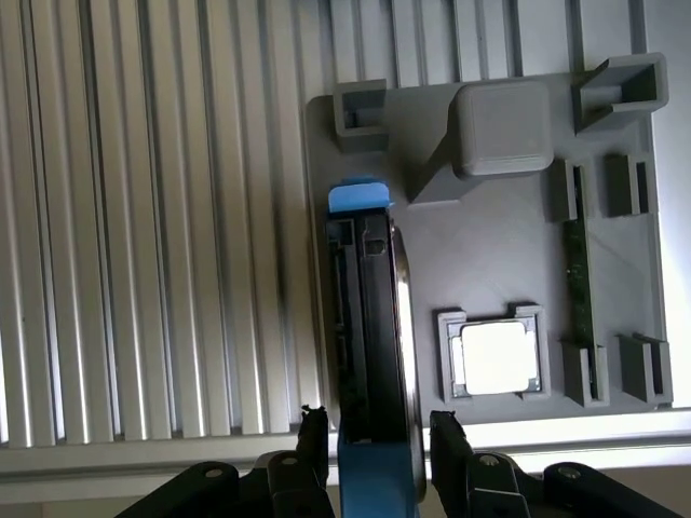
camera-to-green memory stick @ (581, 280) distance: 25.0 centimeters.
camera range to the silver processor chip @ (497, 359): 25.4 centimeters.
the point at (227, 338) range from camera: 28.1 centimeters.
distance from camera to the point at (224, 56): 27.6 centimeters.
depth to the point at (217, 304): 27.9 centimeters.
